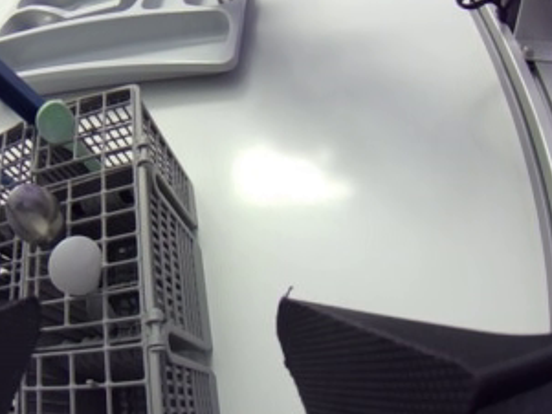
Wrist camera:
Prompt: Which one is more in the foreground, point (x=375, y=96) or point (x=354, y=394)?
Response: Point (x=354, y=394).

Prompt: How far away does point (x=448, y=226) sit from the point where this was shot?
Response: 11.9 inches.

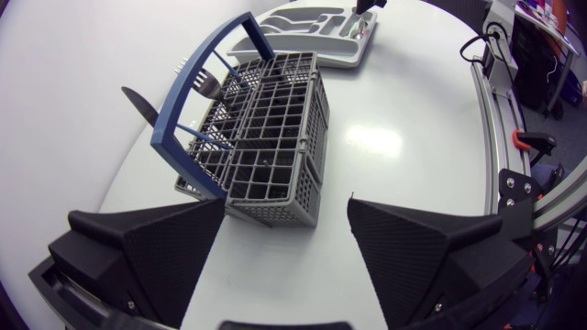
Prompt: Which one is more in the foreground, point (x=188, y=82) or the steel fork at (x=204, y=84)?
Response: Point (x=188, y=82).

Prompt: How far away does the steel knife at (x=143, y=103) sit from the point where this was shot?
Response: 6.3 inches.

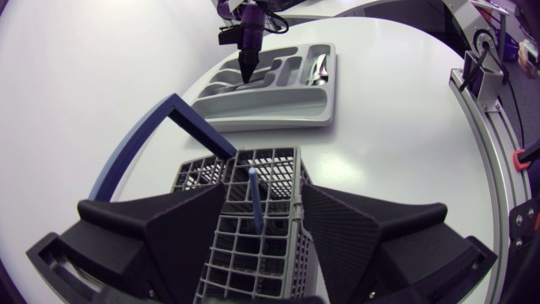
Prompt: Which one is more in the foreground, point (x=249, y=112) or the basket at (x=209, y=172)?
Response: The basket at (x=209, y=172).

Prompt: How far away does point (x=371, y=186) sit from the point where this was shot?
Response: 8.6 inches.

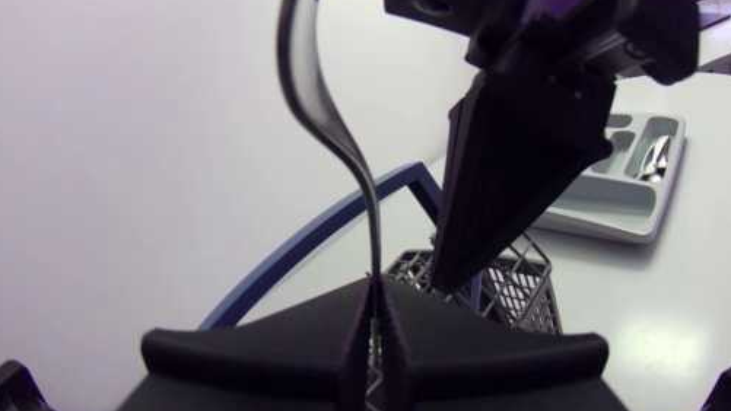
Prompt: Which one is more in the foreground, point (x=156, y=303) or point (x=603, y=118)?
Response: Point (x=603, y=118).

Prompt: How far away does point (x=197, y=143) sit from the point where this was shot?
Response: 24.3 inches.

